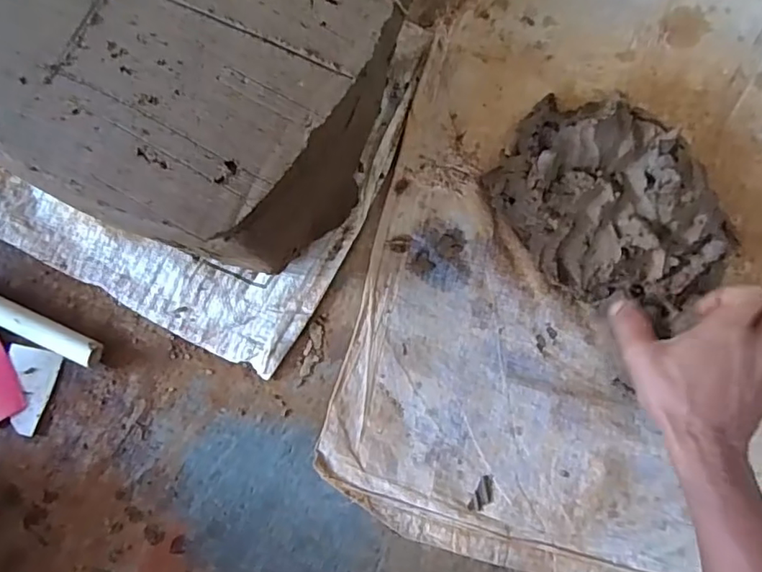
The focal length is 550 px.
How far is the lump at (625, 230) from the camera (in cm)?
53.5
